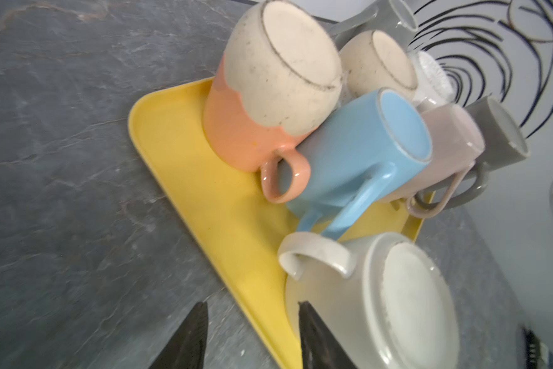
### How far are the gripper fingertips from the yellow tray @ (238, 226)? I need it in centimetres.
9 cm.

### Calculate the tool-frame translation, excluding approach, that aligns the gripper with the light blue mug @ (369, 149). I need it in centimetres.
Right 8 cm, then up 5 cm.

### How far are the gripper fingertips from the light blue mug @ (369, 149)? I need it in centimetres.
11 cm.

